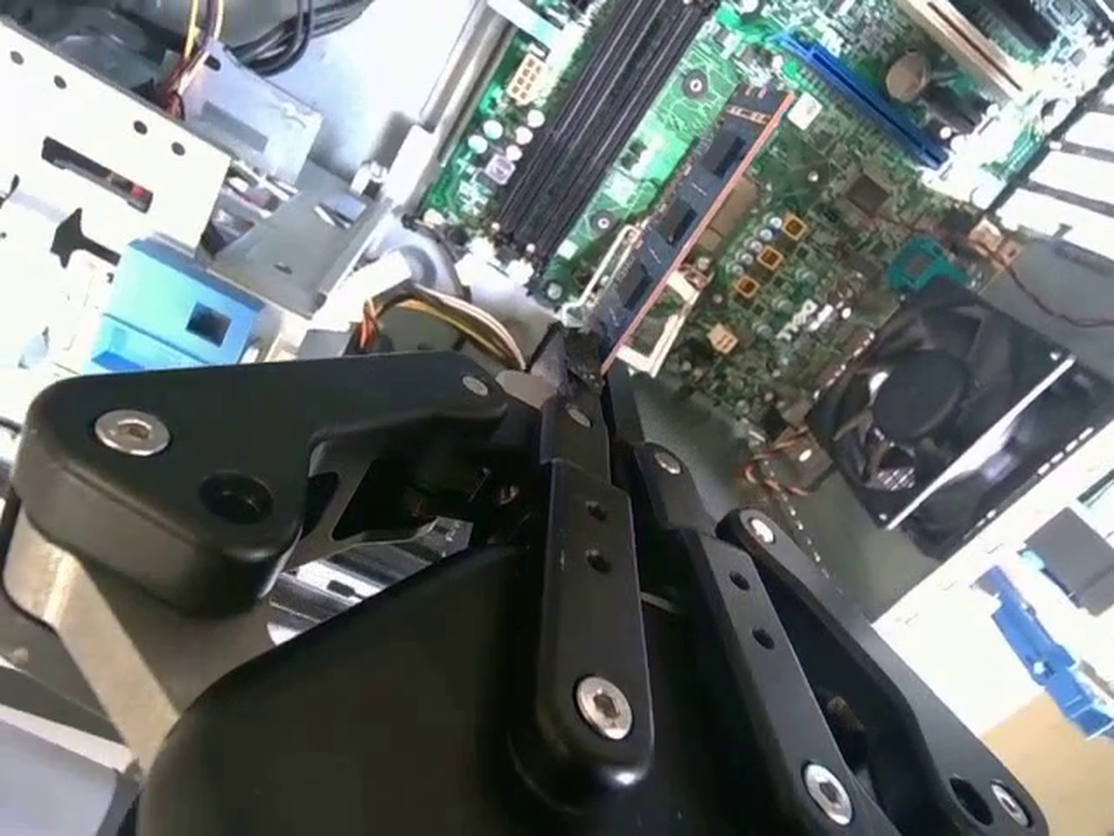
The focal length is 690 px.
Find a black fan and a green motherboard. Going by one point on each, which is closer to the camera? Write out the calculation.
Black fan: at (961, 399), depth ≈ 27.2 cm
Green motherboard: at (829, 227), depth ≈ 35.4 cm
Comparison: 27.2 < 35.4
Answer: black fan
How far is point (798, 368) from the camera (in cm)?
39.4
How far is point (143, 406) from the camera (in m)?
0.074
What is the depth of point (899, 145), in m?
0.334
